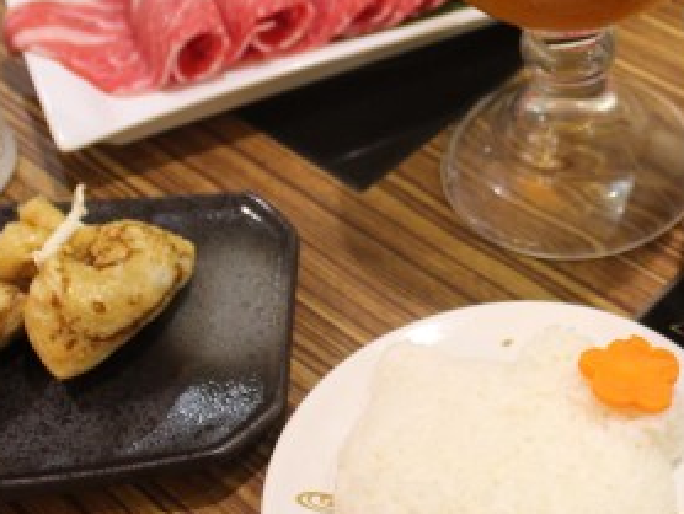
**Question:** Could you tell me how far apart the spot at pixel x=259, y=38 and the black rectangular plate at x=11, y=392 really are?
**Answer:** Approximately 17.7 cm

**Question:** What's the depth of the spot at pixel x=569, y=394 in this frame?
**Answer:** Approximately 53.0 cm

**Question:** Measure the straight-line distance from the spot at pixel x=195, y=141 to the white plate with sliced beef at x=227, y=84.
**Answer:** Approximately 2.5 cm

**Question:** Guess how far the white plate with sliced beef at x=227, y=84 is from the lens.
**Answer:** Approximately 67.0 cm

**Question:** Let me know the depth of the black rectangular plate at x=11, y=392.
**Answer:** Approximately 56.2 cm

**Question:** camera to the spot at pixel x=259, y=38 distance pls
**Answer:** Approximately 68.5 cm

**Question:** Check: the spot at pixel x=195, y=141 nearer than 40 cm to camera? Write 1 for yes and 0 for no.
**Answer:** 0

